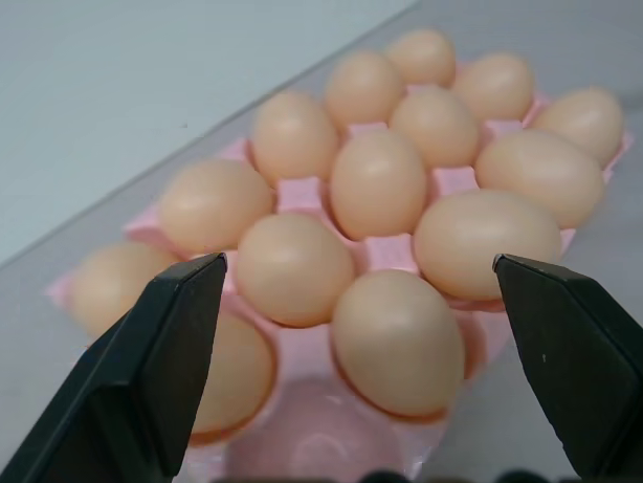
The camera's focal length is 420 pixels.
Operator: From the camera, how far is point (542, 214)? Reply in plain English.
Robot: From where the picture was taken, point (542, 214) is about 0.134 m away.
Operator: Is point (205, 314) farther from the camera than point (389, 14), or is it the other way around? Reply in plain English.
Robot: When point (205, 314) and point (389, 14) are compared by camera distance, the farther is point (389, 14).
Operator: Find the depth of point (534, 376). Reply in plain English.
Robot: Measured from the camera, point (534, 376) is 0.085 m away.
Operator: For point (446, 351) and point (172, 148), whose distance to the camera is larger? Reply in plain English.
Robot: Checking point (446, 351) against point (172, 148), the farther from the camera turns out to be point (172, 148).
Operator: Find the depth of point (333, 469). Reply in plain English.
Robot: Along the camera's viewing axis, point (333, 469) is 0.114 m out.
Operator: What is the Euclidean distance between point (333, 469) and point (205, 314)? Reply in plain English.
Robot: distance from point (333, 469) to point (205, 314) is roughly 0.061 m
